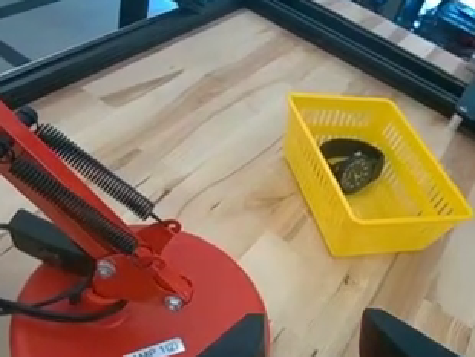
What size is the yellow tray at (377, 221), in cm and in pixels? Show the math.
Real span ≈ 16.2 cm
Opposite edges: (312, 95), (414, 250)
Span in pixels = √((414 - 312)² + (250 - 95)²) = 186 px
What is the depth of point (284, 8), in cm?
64.2
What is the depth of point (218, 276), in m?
0.317
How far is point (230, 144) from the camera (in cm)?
45.2
